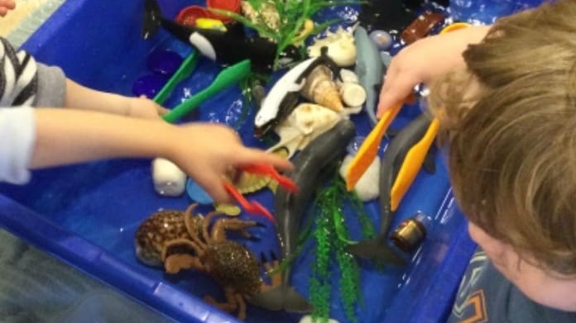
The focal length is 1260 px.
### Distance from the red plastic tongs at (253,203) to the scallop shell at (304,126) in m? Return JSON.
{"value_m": 0.12}

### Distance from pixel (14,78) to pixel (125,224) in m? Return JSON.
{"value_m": 0.22}

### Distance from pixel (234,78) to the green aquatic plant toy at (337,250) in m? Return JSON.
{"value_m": 0.24}

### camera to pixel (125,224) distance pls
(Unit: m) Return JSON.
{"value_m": 1.35}

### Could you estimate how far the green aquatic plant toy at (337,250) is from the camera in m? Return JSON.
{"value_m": 1.34}

